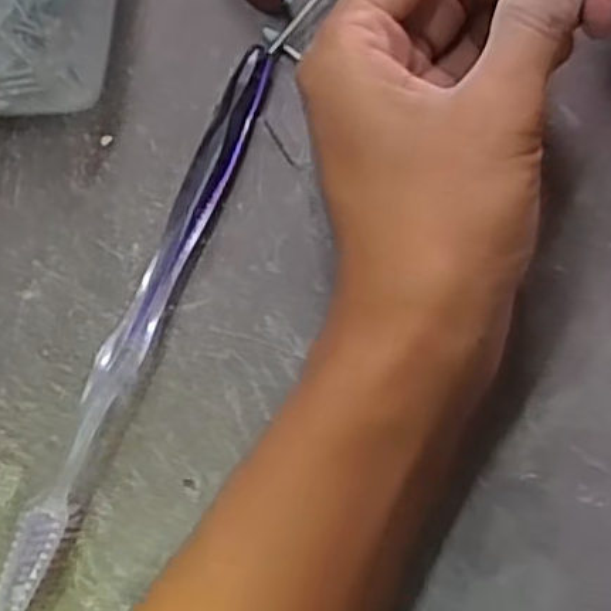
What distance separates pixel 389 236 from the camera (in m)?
0.22

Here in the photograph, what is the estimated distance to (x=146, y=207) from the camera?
0.29m

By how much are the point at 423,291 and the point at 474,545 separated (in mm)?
87

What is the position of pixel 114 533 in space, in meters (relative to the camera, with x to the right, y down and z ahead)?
(-0.056, 0.067, 0.264)

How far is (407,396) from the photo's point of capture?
21.6cm

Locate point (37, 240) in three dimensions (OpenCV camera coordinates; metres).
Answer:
(-0.085, -0.021, 0.288)

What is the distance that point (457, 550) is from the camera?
25.7cm

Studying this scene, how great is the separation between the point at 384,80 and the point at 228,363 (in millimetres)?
97

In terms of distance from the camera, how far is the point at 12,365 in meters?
0.28

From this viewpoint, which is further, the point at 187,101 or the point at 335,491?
the point at 187,101

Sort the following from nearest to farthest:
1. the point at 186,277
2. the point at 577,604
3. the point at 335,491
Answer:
the point at 335,491, the point at 577,604, the point at 186,277

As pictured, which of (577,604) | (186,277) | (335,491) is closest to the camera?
(335,491)

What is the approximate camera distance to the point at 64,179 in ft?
0.96

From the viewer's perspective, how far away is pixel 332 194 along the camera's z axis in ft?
0.76

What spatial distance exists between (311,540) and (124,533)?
0.244ft

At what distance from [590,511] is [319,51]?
152 millimetres

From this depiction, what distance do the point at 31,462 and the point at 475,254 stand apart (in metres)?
0.15

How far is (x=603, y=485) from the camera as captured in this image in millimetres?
260

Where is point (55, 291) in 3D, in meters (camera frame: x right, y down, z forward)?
(-0.078, -0.004, 0.284)

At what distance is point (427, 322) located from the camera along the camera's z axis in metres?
0.21

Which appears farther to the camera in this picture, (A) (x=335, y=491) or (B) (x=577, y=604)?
(B) (x=577, y=604)

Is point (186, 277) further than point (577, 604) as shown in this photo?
Yes
